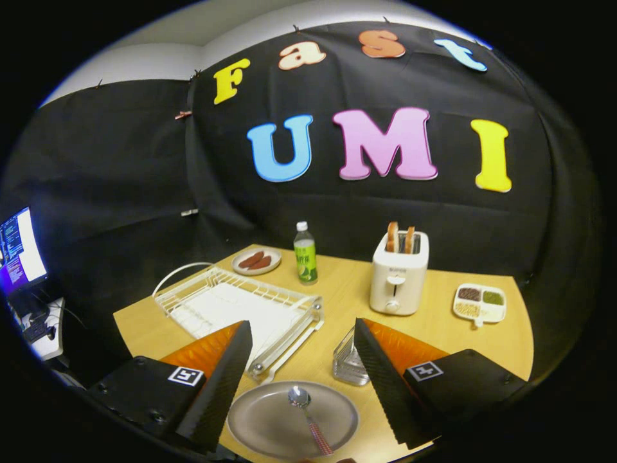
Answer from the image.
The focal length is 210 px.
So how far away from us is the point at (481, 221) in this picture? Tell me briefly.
Around 58.0 cm.
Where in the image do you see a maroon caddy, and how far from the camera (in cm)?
I don't see any maroon caddy in this image.
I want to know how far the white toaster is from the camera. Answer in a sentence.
The white toaster sits about 40.2 cm away.
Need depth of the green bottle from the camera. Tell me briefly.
About 59.3 cm from the camera.
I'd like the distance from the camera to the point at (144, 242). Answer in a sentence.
The point at (144, 242) sits about 85.0 cm away.
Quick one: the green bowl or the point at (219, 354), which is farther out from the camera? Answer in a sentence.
I can't spot any green bowl.
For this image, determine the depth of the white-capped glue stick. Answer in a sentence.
No white-capped glue stick in view, so I can't say.
